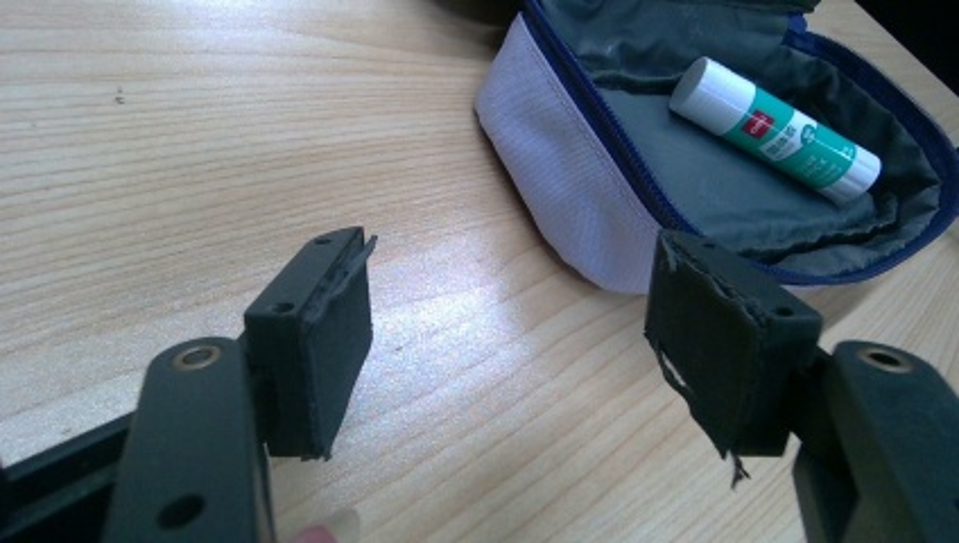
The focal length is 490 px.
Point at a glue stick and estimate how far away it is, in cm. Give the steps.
Location: (779, 127)
Opposite edges: (680, 79), (870, 185)
Span in the image = √((870 − 680)² + (185 − 79)²) = 218 px
Physical span ≈ 10.1 cm
Distance = focal length × physical span ÷ span in the image = 490 × 10.1 ÷ 218 = 22.7 cm
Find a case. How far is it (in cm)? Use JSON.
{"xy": [566, 191], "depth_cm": 14.7}
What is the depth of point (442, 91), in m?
0.186
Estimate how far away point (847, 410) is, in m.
0.061
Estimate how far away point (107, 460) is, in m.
0.062
